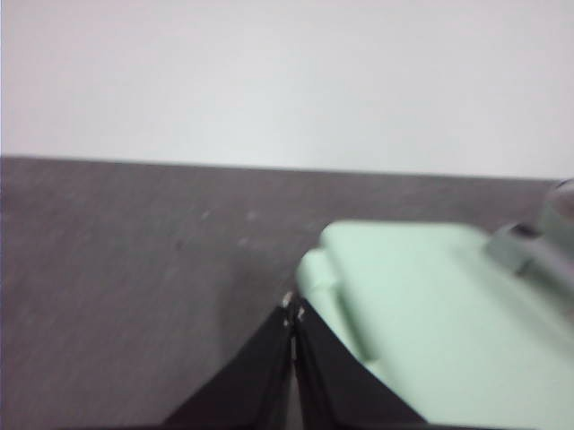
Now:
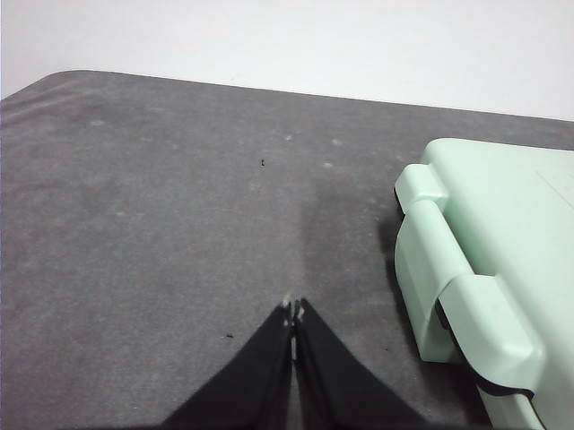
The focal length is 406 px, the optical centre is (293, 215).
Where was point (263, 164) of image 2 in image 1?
[179, 246]
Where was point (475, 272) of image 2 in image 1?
[362, 355]
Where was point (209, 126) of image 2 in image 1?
[124, 210]
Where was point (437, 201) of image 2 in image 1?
[331, 287]
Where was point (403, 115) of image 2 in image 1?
[311, 182]
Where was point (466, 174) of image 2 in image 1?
[354, 259]
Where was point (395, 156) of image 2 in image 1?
[307, 226]
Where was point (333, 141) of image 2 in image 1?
[248, 215]
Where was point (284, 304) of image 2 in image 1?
on the gripper
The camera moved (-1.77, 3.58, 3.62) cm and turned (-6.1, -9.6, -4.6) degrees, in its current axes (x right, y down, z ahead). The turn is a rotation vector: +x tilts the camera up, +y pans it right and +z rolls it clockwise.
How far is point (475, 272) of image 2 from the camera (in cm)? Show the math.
Same point in image 1: (362, 355)
Lens distortion: small
Corrected for the turn = (362, 355) rotated by (6.1, 9.6, 4.6) degrees = (421, 321)
Shift in x = 421 - 475 = -54 px
Pixels from centre = 421 - 293 = 128 px
Depth = (focal length × move right - pixels from centre × move ahead) / shift = (406 × (-1.77) - 128 × 3.62) / (-54) = (-718.62 - 463.36) / (-54) = -1181.98 / (-54) = 21.9 cm
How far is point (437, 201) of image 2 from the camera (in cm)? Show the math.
Same point in image 1: (331, 287)
Lens distortion: small
Corrected for the turn = (331, 287) rotated by (6.1, 9.6, 4.6) degrees = (396, 250)
Shift in y = 250 - 201 = 49 px
Pixels from centre = 250 - 215 = 35 px
Depth = (focal length × move down - pixels from centre × move ahead) / shift = (406 × 3.58 - 35 × 3.62) / 49 = (1453.48 - 126.7) / 49 = 1326.78 / 49 = 27.1 cm
